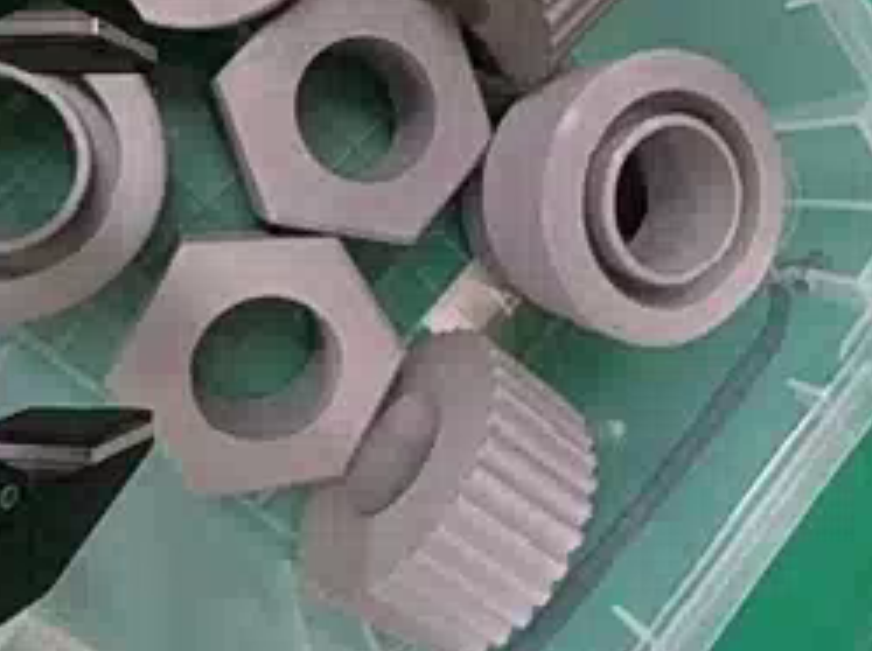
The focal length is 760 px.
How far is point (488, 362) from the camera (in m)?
0.258
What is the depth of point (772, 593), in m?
0.432
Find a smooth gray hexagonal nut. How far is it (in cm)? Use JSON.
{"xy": [257, 442], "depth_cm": 25.4}
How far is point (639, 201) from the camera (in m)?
0.307
